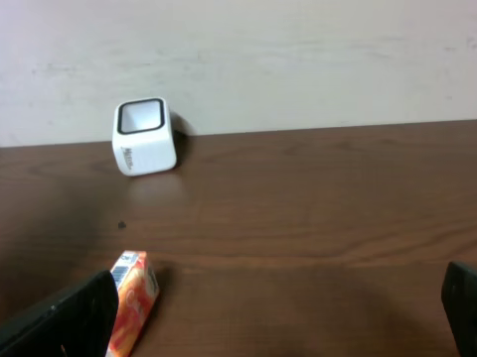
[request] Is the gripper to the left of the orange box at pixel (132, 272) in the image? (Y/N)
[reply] N
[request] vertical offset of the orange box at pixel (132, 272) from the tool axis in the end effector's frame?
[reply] down 104 mm
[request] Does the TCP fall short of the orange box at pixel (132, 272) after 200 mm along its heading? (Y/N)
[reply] N
